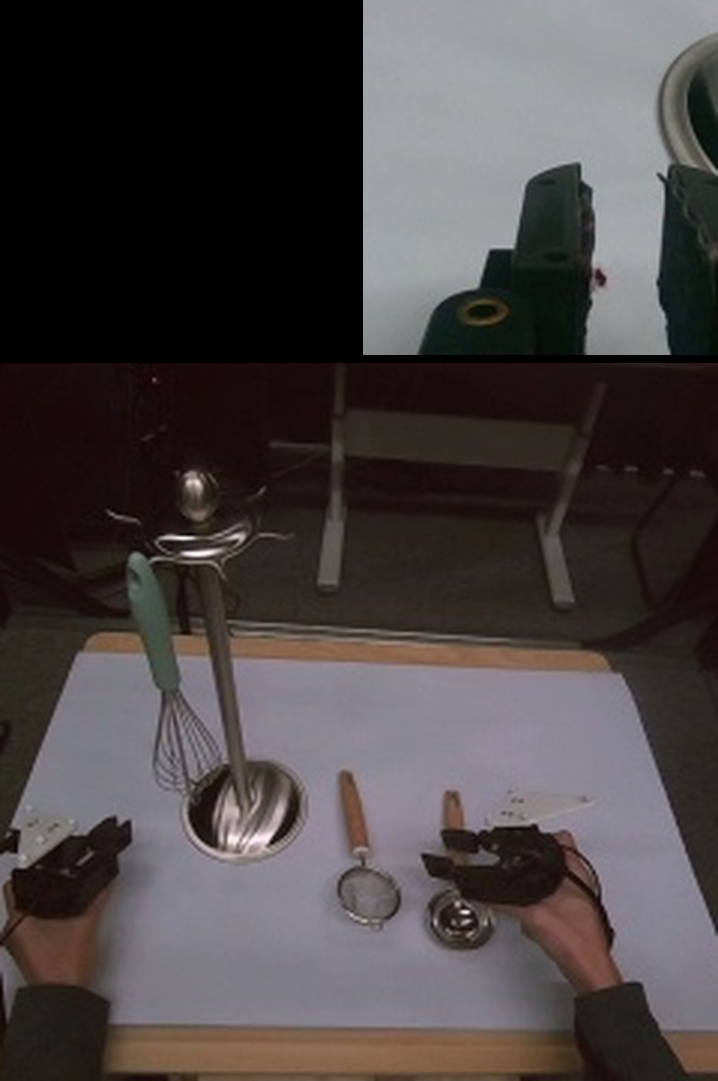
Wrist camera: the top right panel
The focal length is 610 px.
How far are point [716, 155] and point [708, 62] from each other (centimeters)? roughly 5.2 centimeters
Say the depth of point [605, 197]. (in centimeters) I'd estimate 17.0 centimeters.
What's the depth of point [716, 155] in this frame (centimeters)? Maybe 18.2 centimeters.
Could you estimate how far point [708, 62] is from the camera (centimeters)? Its depth is about 22.0 centimeters.
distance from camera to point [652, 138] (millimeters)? Looks like 191 millimeters.
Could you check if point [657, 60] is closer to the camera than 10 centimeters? no
